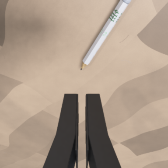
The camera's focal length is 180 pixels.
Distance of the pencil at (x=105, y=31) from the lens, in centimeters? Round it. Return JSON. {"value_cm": 19}
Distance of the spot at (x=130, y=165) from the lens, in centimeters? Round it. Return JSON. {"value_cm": 42}
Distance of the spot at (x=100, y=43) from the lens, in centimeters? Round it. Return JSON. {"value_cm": 20}
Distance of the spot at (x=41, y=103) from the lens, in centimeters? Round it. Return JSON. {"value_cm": 28}
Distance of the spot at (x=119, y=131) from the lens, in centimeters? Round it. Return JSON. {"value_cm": 33}
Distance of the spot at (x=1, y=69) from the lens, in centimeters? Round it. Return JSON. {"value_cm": 24}
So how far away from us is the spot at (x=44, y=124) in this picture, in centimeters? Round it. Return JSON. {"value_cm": 32}
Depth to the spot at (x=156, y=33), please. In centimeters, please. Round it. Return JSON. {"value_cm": 20}
